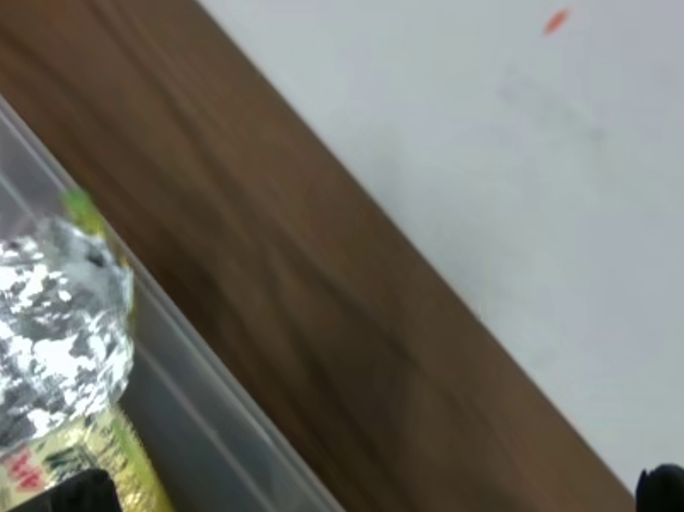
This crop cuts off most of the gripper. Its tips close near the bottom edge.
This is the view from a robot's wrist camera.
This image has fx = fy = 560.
side shift to align with the yellow-green wrapper:
Left 96 mm
approach-axis distance from fingertips to the yellow-green wrapper:
76 mm
